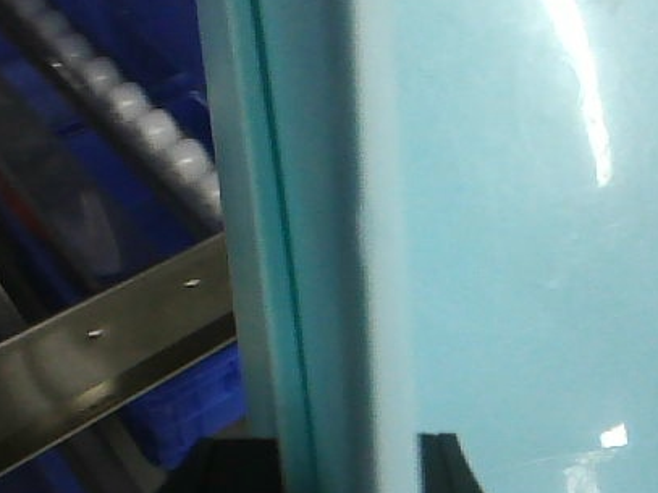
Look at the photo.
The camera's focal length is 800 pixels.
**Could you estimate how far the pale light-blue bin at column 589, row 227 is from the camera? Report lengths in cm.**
Roughly 16.1 centimeters.

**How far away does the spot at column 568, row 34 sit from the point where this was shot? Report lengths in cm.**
It's about 15.3 centimeters away.

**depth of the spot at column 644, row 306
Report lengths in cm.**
About 17.2 centimeters from the camera.

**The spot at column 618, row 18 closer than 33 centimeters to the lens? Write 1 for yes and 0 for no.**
1

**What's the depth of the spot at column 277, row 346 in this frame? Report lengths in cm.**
It's about 9.5 centimeters away.

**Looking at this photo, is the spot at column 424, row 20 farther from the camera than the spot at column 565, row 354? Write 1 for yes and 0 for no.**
0

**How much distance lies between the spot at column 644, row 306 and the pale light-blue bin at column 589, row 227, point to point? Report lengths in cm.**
Around 2.5 centimeters.

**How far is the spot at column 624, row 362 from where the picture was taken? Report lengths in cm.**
Maybe 17.2 centimeters.

